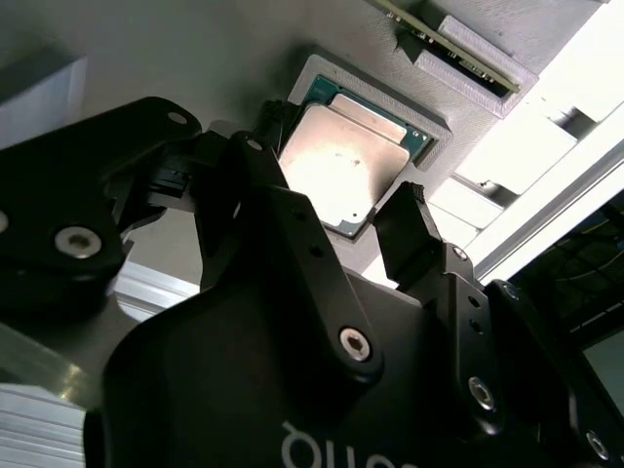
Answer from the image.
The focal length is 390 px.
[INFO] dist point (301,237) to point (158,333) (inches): 1.4
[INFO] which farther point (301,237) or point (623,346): point (623,346)
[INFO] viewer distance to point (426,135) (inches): 5.4
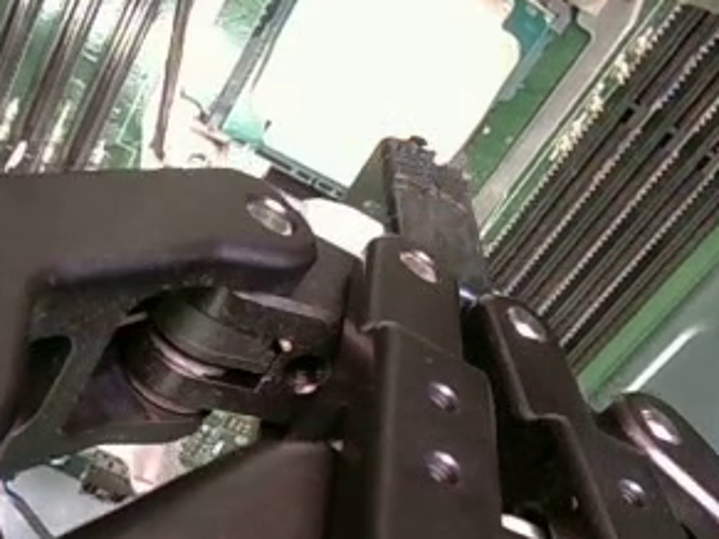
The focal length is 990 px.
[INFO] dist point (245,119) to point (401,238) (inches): 3.1
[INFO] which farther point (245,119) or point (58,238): point (245,119)
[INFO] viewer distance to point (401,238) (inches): 5.4
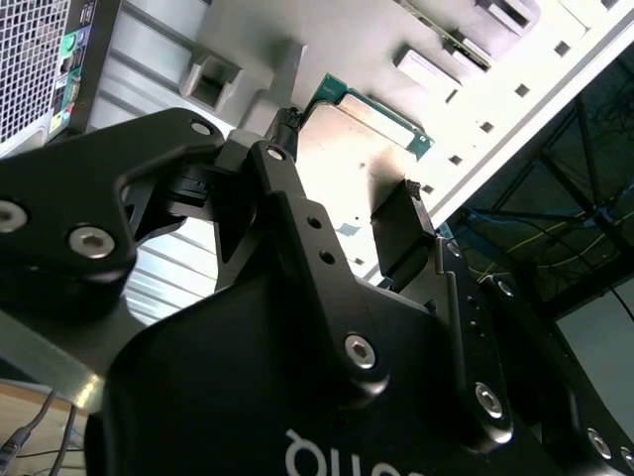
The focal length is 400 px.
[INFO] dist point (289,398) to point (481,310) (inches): 2.4
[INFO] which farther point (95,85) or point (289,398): point (95,85)
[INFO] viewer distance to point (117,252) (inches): 2.5
